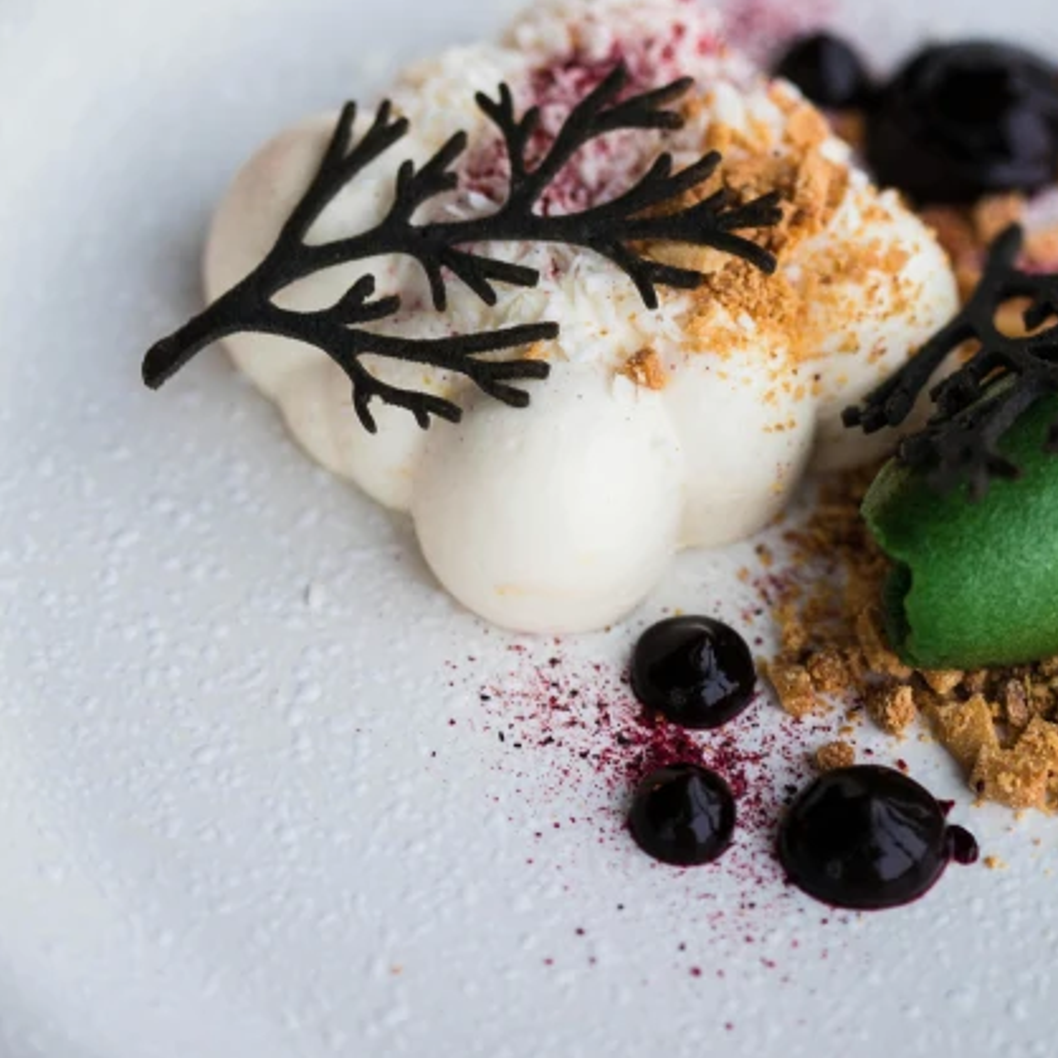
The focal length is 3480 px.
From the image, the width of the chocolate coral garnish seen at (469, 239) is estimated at 3.9 cm.
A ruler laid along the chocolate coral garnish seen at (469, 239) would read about 7.6 cm.
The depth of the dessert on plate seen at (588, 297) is 41.4 cm.
